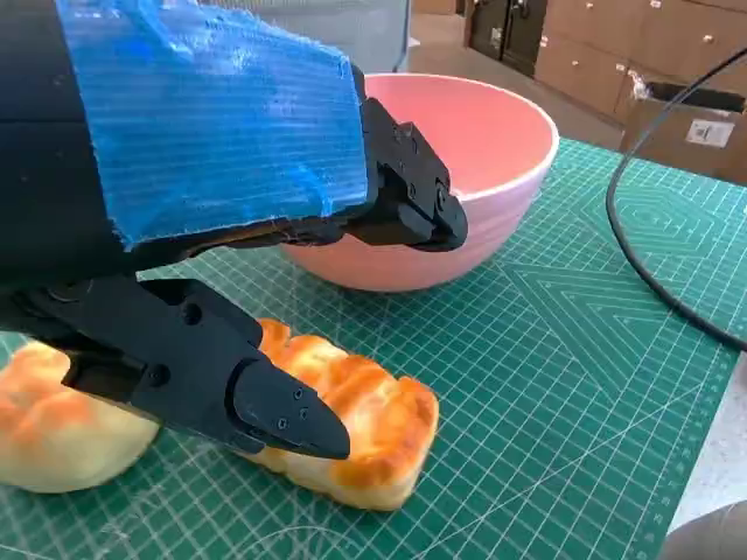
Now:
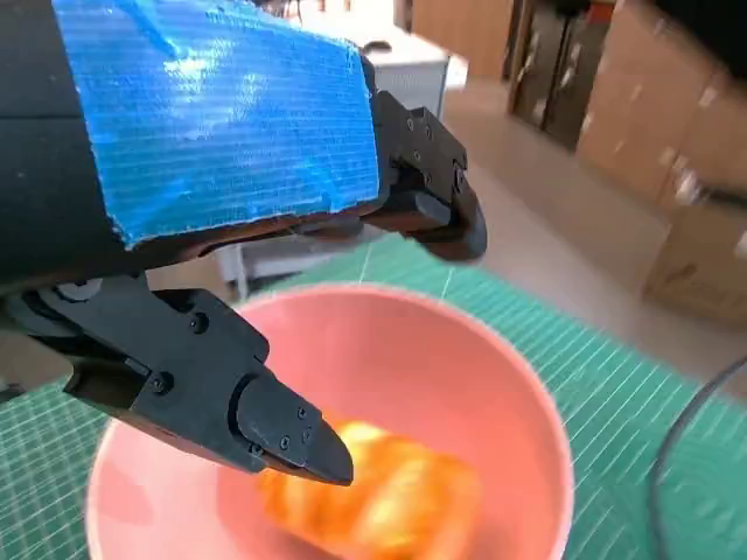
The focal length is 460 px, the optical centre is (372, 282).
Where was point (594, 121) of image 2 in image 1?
[551, 39]
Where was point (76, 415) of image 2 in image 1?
hidden
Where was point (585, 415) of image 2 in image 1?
[556, 181]
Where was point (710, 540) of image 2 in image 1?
[648, 229]
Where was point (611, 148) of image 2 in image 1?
[567, 65]
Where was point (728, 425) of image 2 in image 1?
[663, 176]
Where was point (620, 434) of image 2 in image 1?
[583, 188]
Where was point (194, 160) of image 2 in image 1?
on the gripper
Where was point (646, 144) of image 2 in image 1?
[600, 55]
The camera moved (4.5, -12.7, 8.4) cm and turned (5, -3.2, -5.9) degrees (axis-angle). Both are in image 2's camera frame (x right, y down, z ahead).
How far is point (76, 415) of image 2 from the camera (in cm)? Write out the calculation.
Match in image 1: hidden, so can't triangulate
Estimated depth ≈ 31.1 cm
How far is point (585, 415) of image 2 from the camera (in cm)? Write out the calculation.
Match in image 1: (556, 181)
Lens distortion: small
Corrected for the turn = (556, 181) rotated by (-5, 3.2, 5.9) degrees = (591, 241)
Shift in y = 241 - 415 = -174 px
Pixels from centre = 241 - 282 = -41 px
Depth = (focal length × move down - pixels from centre × move ahead) / shift = (460 × (-12.7) - (-41) × 8.4) / (-174) = (-5842 - (-344.4)) / (-174) = -5497.6 / (-174) = 31.6 cm
